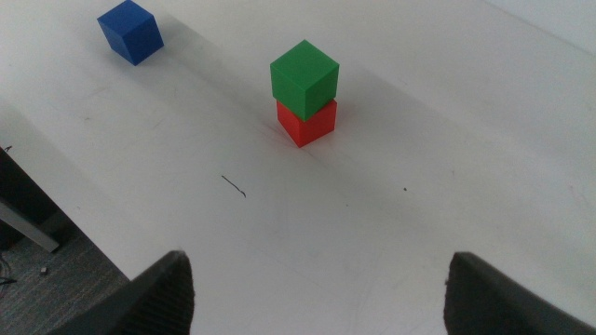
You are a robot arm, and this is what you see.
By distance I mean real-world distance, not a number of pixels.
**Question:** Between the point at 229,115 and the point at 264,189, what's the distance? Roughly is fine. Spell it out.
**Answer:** One hundred nine millimetres.

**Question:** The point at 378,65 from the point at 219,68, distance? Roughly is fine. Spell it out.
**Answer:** Two hundred seven millimetres.

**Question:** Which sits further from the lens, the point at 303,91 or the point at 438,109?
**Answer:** The point at 438,109.

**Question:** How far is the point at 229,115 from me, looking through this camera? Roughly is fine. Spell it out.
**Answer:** Five hundred four millimetres.

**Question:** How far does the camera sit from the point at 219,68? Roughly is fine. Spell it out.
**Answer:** Five hundred forty-five millimetres.

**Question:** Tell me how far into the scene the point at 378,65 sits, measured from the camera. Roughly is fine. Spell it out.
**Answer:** Five hundred forty-nine millimetres.

